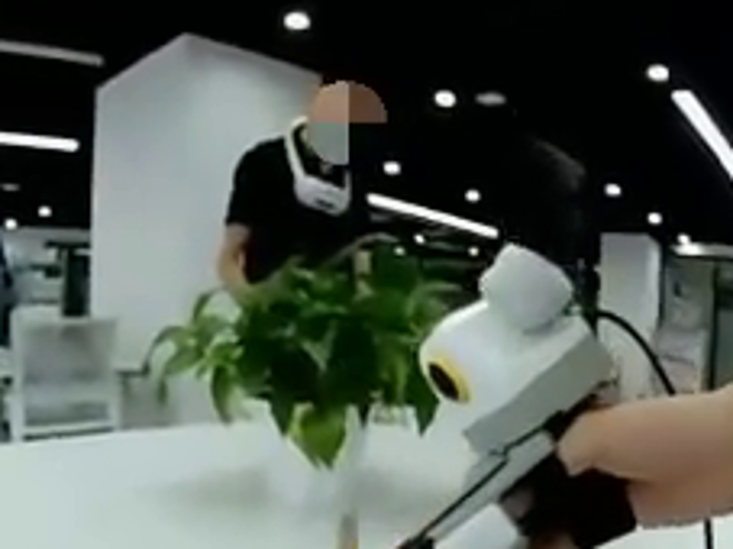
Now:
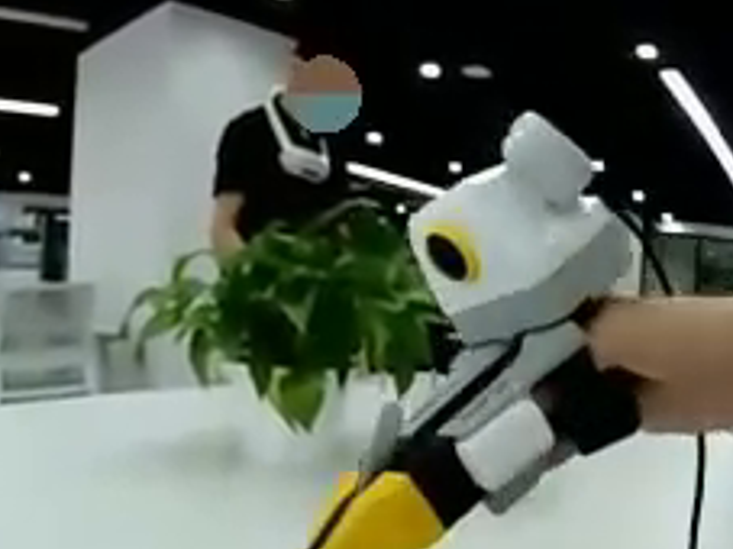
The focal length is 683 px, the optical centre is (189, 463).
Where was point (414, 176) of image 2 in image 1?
[432, 204]
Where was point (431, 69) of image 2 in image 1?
[445, 98]
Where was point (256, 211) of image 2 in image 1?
[273, 244]
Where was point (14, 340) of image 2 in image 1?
[36, 376]
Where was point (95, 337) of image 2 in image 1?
[117, 373]
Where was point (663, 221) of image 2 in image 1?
[680, 243]
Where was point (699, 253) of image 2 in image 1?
[716, 275]
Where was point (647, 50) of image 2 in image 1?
[658, 70]
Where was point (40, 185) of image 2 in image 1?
[60, 220]
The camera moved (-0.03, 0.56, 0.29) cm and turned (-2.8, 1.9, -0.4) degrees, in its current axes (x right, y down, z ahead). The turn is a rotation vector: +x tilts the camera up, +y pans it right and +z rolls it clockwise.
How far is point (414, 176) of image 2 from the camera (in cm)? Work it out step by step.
Same point in image 1: (432, 204)
Lens distortion: too large to triangulate
Estimated depth: about 463.7 cm
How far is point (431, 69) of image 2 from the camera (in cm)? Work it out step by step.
Same point in image 1: (445, 98)
Lens distortion: too large to triangulate
Estimated depth: about 356.1 cm
